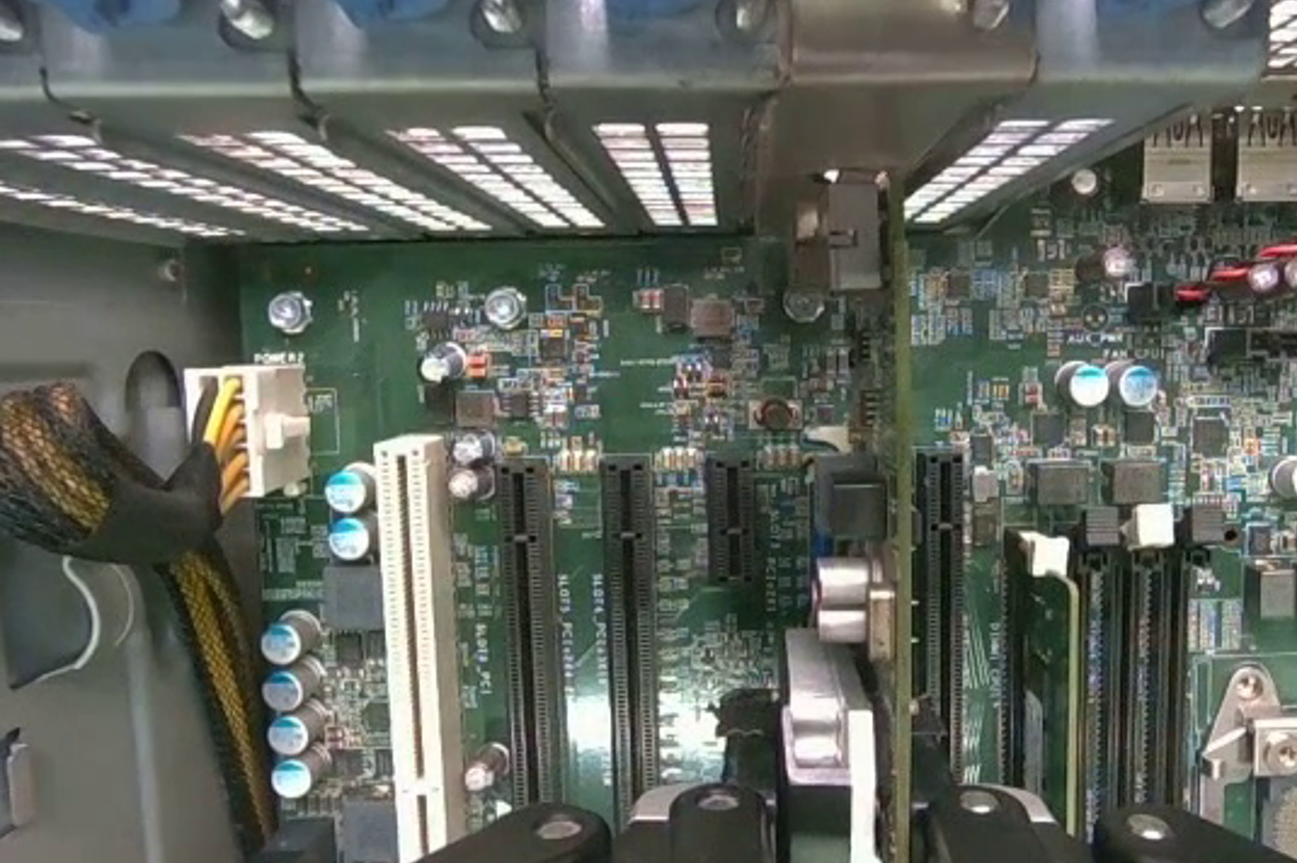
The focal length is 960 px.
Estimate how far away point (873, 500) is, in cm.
12.8
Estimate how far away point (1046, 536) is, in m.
0.196
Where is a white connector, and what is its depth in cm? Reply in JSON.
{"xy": [272, 393], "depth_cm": 17.3}
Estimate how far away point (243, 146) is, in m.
0.099
